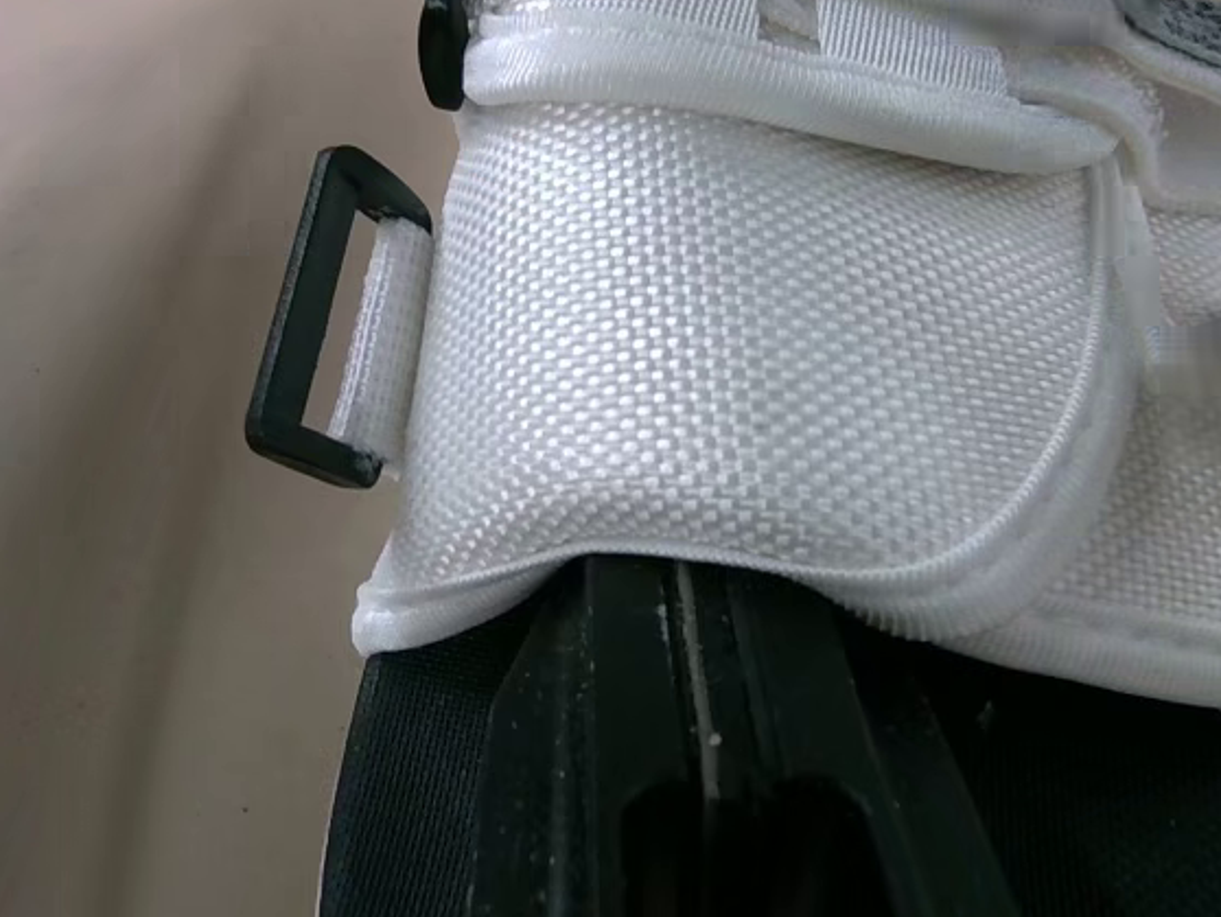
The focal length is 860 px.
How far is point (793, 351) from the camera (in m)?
0.070
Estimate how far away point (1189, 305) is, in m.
0.087
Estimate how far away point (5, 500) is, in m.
0.155
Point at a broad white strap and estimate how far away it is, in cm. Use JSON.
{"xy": [384, 360], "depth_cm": 9.4}
